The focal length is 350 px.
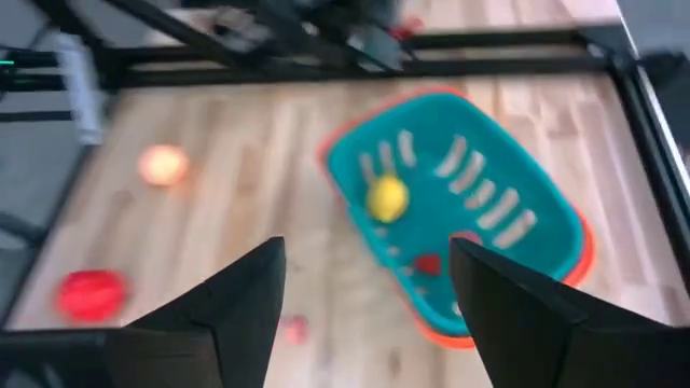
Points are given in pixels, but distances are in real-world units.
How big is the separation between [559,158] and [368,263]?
0.257 metres

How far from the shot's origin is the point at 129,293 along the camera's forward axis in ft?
1.322

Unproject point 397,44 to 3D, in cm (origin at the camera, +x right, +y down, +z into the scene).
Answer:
(7.2, -20.4, 48.2)

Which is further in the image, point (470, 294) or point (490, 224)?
point (490, 224)

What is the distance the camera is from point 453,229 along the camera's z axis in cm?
38.7

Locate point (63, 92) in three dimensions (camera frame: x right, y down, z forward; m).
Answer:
(-0.469, -0.167, 0.576)

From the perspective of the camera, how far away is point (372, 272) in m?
0.379

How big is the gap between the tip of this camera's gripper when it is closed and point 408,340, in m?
0.272

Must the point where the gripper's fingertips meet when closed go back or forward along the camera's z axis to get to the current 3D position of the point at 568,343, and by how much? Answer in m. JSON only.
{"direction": "back", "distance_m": 0.049}

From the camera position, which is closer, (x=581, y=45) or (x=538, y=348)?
(x=538, y=348)

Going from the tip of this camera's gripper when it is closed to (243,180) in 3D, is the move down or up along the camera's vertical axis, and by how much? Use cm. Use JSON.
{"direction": "up", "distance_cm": 3.4}

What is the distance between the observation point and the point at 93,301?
0.363m

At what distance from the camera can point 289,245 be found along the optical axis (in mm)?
405

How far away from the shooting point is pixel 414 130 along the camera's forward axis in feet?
1.298

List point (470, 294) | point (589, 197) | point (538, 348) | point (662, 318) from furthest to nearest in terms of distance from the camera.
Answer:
point (589, 197)
point (662, 318)
point (470, 294)
point (538, 348)

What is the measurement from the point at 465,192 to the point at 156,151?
37.9 centimetres

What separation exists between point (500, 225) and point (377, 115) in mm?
174

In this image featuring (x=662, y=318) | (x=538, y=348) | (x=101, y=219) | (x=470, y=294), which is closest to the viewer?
(x=538, y=348)

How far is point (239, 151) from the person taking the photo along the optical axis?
18.74 inches

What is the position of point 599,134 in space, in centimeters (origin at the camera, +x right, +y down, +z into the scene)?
(30.7, -7.0, 41.8)

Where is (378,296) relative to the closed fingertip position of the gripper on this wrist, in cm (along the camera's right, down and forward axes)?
(2.5, 9.0, 25.7)

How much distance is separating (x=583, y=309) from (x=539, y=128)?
1.411ft

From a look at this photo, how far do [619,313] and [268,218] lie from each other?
0.388 metres

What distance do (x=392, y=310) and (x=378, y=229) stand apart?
90mm

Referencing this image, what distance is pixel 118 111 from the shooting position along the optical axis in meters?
0.540

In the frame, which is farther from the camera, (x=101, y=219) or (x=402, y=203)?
(x=101, y=219)

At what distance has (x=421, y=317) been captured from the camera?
0.265 metres
